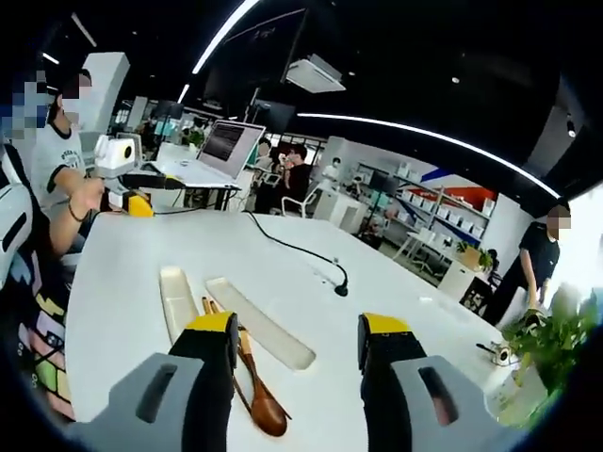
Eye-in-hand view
Query: Report the depth value at the spot at (308, 229).
[a] 6 feet
[b] 14 feet
[c] 3 feet
[d] 28 feet
Result: c
Query: Does the spot at (401, 180) lie farther from the camera than the spot at (453, 273)?
[a] Yes
[b] No
Result: a
Query: Depth ordering question: the spot at (439, 256) in front of the spot at (391, 314) relative to the camera?
[a] No
[b] Yes
Result: a
